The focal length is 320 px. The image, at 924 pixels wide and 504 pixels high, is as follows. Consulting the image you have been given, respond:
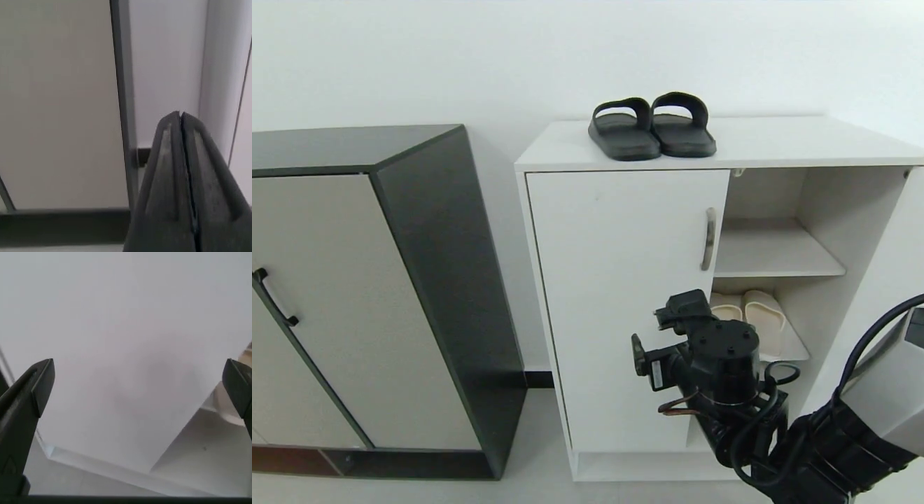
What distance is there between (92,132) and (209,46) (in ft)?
1.024

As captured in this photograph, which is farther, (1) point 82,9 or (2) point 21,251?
(2) point 21,251

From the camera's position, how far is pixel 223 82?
0.530 meters

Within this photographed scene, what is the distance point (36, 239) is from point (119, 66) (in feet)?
1.538

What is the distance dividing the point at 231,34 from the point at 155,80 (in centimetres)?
32.1

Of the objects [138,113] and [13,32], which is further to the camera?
[138,113]

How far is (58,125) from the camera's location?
535 millimetres

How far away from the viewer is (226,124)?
21.28 inches

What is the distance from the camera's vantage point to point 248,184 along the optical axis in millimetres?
612

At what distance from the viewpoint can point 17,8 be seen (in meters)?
0.429

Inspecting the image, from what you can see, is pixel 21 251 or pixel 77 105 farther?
pixel 21 251

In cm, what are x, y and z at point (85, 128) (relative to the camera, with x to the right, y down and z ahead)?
(-6.6, 0.4, 53.8)

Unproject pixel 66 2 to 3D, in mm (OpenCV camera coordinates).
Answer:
(-75, -157, 423)

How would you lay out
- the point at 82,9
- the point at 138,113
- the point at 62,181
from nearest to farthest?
the point at 82,9
the point at 62,181
the point at 138,113

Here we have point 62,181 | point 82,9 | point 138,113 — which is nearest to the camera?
point 82,9

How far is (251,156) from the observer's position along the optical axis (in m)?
0.569

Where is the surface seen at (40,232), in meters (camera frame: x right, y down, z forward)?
(-0.191, 0.242, 0.740)

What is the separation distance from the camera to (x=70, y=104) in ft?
1.678

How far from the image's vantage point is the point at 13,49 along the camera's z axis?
1.515 ft

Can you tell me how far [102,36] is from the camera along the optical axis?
0.449 m

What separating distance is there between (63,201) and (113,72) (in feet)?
0.979

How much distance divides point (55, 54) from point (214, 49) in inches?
12.26
